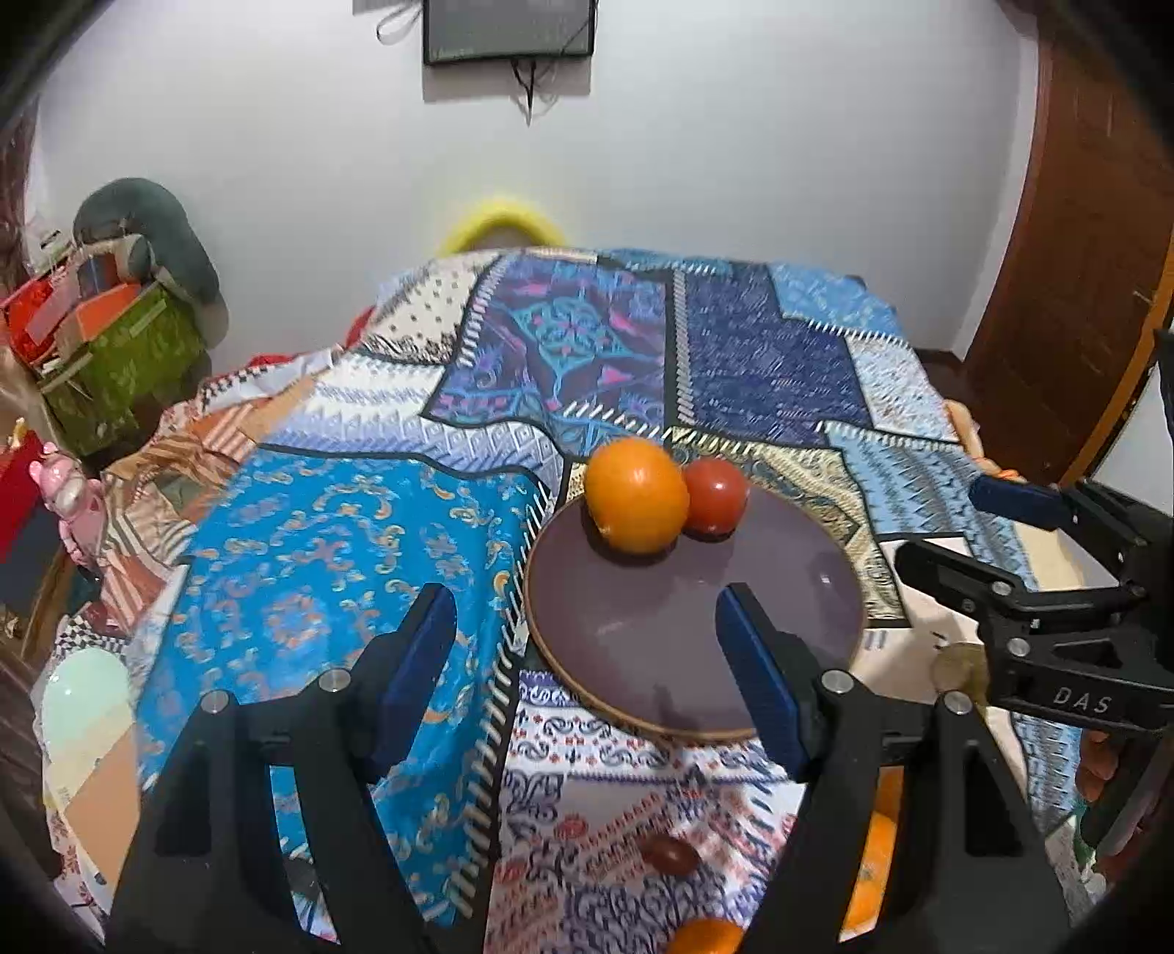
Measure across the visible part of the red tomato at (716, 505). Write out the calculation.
True size ≈ 4.9 cm
Opposite edges: (715, 458), (717, 537)
Apparent size = √((717 - 715)² + (537 - 458)²) = 79 px
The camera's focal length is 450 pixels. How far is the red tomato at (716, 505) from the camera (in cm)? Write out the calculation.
Distance from the camera = focal length · true size / apparent size = 450 · 4.9 / 79 = 27.9 cm
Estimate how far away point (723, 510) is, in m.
0.27
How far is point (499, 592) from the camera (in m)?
0.22
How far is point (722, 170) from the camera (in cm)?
102.3
